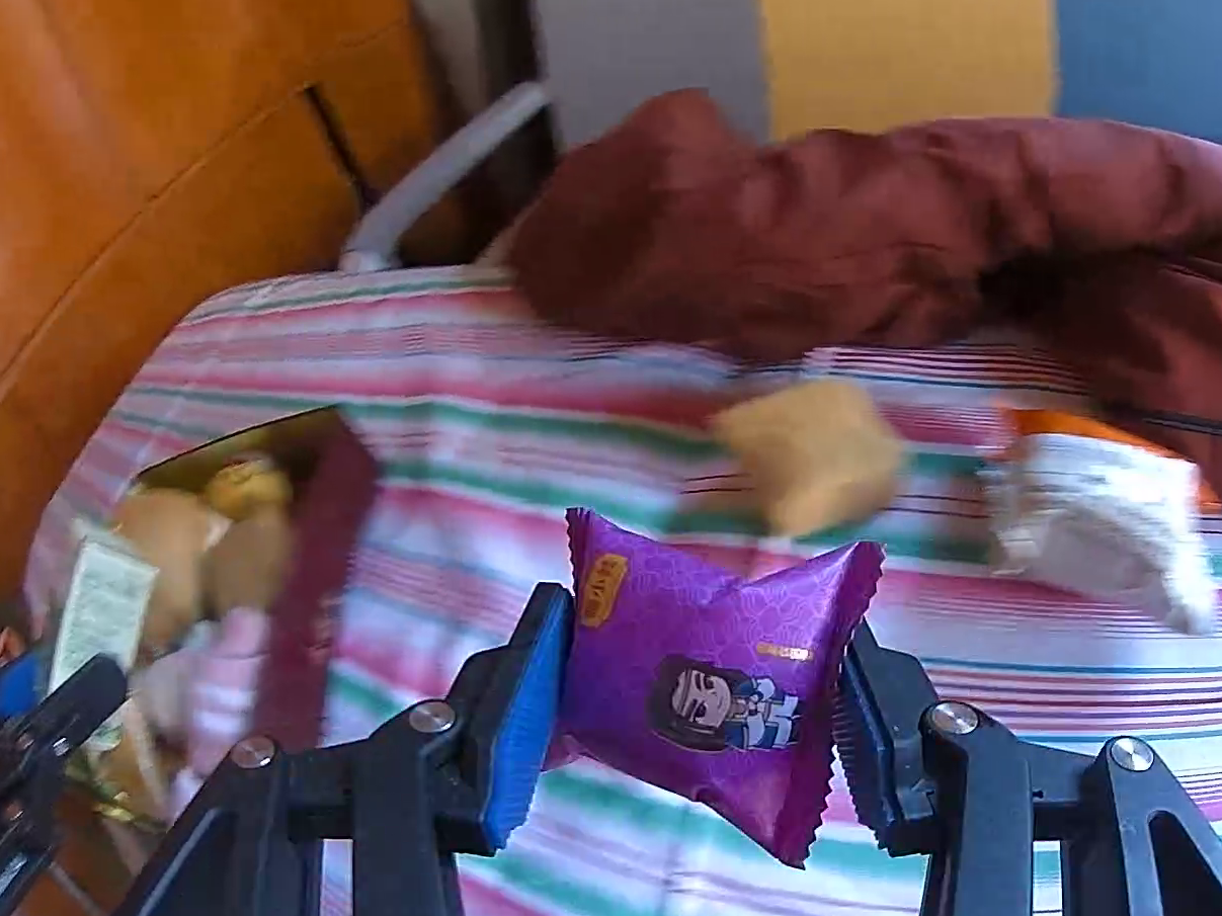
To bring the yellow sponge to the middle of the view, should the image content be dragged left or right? left
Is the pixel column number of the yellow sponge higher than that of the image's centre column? yes
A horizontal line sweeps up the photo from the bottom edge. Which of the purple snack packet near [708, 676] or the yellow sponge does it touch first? the purple snack packet
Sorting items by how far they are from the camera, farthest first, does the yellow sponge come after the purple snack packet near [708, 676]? no
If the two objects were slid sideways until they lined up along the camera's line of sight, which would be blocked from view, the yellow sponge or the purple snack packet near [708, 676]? the yellow sponge
